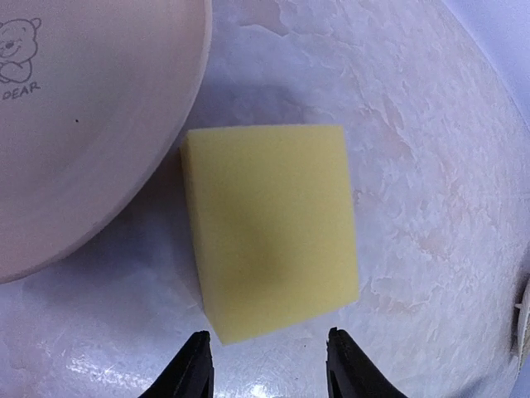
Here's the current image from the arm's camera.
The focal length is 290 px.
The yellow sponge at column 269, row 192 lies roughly 0.055 m from the fingertips.
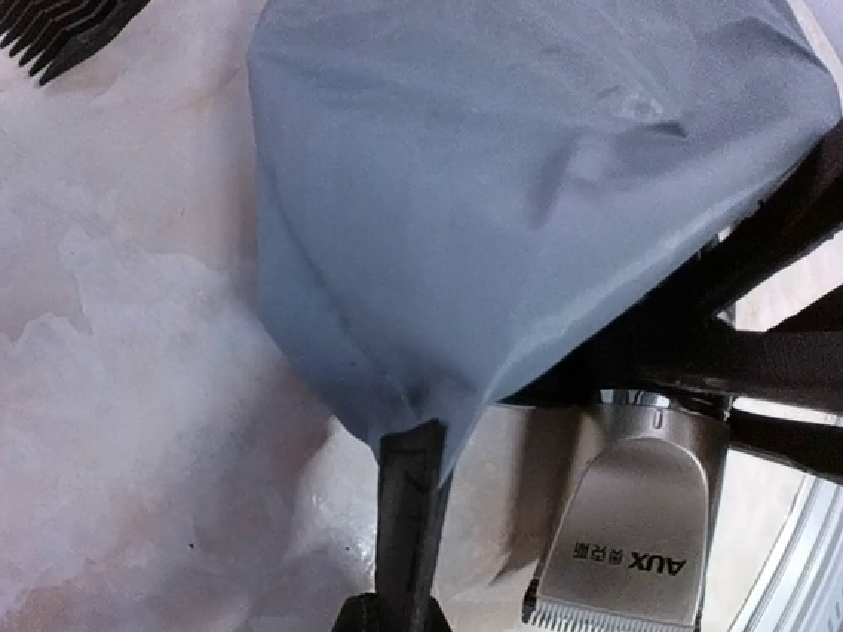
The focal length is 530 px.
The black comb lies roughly 0.149 m from the fingertips.
